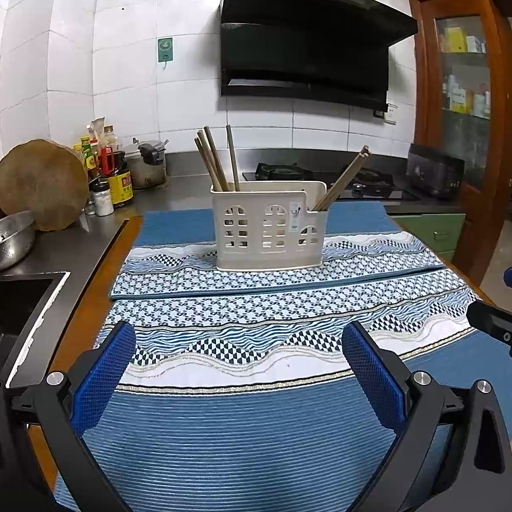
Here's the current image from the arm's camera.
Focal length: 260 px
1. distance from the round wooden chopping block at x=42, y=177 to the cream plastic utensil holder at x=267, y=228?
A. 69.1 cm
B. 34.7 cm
A.
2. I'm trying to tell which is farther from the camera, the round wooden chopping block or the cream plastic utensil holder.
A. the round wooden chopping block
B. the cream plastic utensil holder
A.
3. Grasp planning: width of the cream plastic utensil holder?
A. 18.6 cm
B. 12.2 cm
A.
